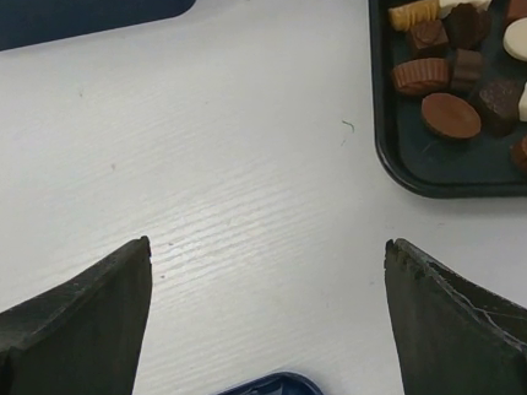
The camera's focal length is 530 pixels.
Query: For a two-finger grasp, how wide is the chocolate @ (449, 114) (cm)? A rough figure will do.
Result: 3 cm
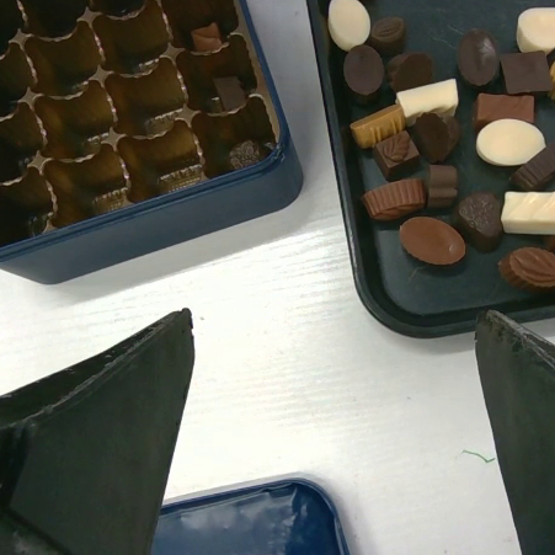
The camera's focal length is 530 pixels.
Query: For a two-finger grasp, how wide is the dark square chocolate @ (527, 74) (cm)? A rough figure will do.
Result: 3 cm
